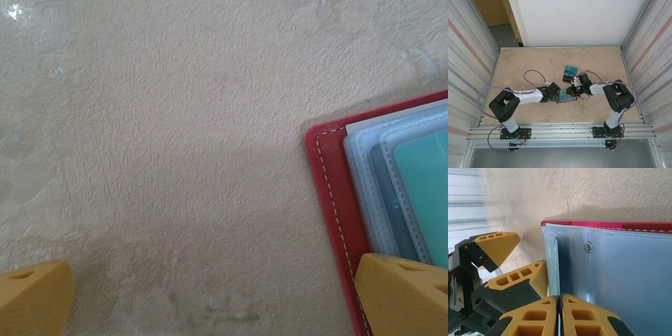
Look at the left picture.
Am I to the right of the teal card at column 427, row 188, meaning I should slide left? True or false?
false
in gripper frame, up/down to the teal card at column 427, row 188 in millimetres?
According to the wrist camera, the teal card at column 427, row 188 sits relative to the claw's center line at 29 mm up.
